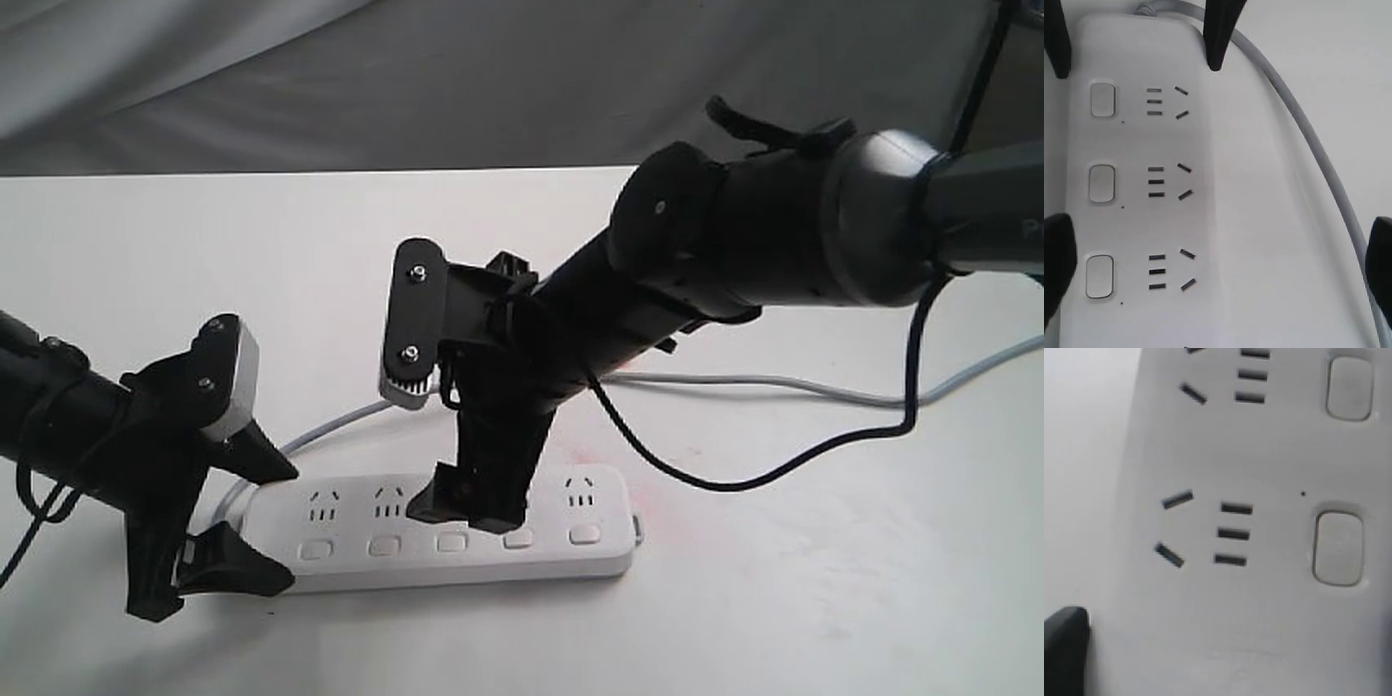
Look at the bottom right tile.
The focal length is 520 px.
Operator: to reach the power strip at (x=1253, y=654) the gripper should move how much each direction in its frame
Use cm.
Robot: Should be 0.1 cm to the right, 0.5 cm up and 0.4 cm back.
